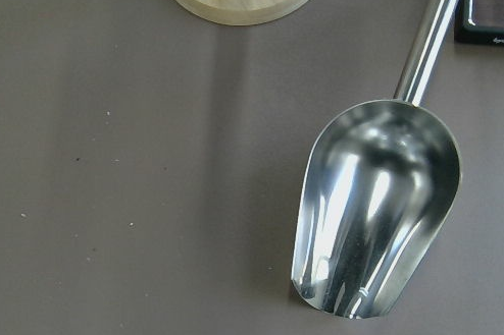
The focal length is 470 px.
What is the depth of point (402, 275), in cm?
30.7
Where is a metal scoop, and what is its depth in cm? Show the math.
Position in the image: (376, 209)
Opposite edges: (320, 133), (460, 173)
Size in the image = √((460 - 320)² + (173 - 133)²) = 146 px
True size ≈ 9.2 cm
Distance from the camera = focal length × true size / size in the image = 470 × 9.2 / 146 = 29.6 cm
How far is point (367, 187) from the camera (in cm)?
32.0
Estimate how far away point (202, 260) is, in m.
0.346
